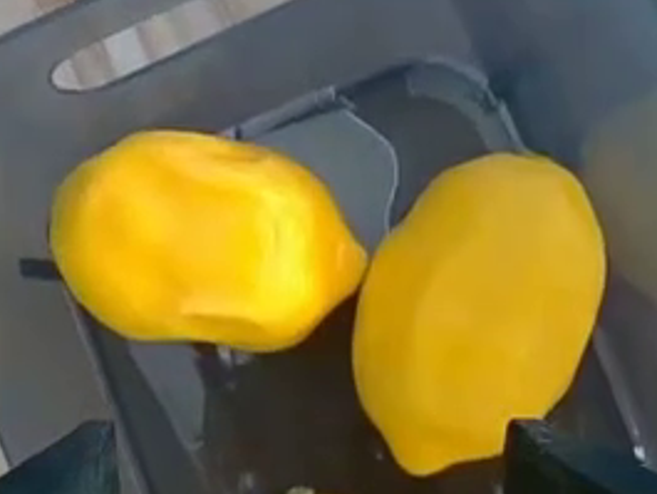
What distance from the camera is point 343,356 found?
0.207m

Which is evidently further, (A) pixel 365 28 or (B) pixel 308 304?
(A) pixel 365 28

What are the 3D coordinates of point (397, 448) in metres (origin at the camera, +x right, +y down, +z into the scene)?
(0.014, 0.043, 0.170)

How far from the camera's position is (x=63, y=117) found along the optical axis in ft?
0.706

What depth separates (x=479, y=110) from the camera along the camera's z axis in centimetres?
21.2

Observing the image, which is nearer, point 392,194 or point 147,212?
point 147,212

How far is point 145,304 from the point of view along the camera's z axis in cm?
16.1

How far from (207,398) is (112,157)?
73 mm

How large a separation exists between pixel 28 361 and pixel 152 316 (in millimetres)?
68

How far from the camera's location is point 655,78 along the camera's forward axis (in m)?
0.211

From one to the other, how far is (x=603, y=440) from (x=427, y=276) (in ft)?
0.252

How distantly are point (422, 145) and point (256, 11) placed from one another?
0.184 ft

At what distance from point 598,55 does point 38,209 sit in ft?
0.492

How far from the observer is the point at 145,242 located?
0.160 metres

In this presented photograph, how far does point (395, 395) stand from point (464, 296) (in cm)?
2.5

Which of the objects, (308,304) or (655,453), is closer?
(308,304)

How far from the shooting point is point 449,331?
0.161m

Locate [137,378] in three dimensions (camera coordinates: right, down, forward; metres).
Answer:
(-0.051, 0.035, 0.208)

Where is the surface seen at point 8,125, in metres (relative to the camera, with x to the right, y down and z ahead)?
(-0.088, -0.033, 0.215)

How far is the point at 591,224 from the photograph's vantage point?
168mm

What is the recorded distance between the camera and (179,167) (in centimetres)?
16.2
